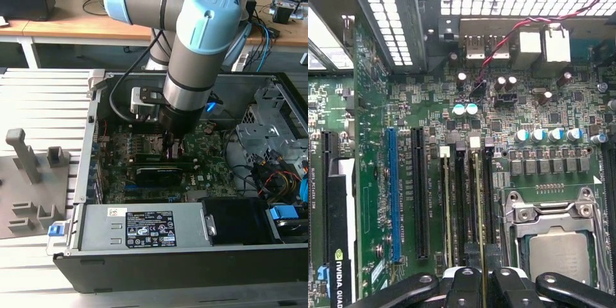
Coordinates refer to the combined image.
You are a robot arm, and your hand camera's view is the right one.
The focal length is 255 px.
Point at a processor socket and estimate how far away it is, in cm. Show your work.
Pixel: (557, 253)
Edges: (529, 255), (588, 255)
Apparent span = 588 - 529 = 59 px
True span ≈ 4.3 cm
Distance from the camera = focal length * true span / apparent span = 255 * 4.3 / 59 = 18.6 cm
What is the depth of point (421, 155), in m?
0.176
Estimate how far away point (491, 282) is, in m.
0.122
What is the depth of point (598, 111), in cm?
19.9
